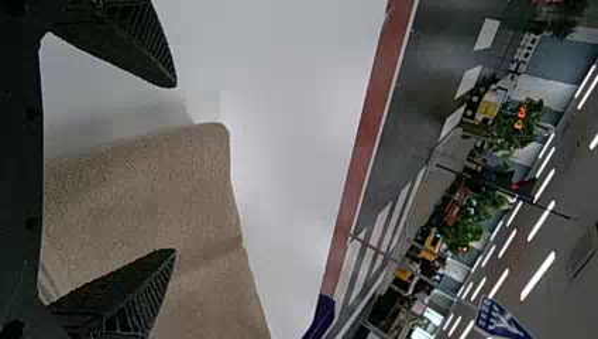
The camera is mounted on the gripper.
Tell me the distance between the camera and the spot at (x=93, y=219). In m, please. Digits only.
0.25
Not the pixel distance, the real one: how far is the spot at (x=426, y=266) from the spot at (x=559, y=65)? In m, please. Digits only.
7.04
How far does the spot at (x=569, y=106) lie from the point of view of this shot? In m, please. Digits only.
8.66
Give me the depth of the spot at (x=463, y=16). In m, please. Digits only.
4.00
how far between the spot at (x=230, y=247) and the spot at (x=93, y=219)
In m, please. Digits only.
0.18
Camera-wise, the spot at (x=528, y=249) or the spot at (x=426, y=266), which is closer?
spot at (x=528, y=249)
Is it the spot at (x=230, y=247) or the spot at (x=559, y=65) that's closer to the camera?
spot at (x=230, y=247)
Determine the distance from the spot at (x=528, y=249) to the spot at (x=569, y=106). In m, please. Digits only.
5.01
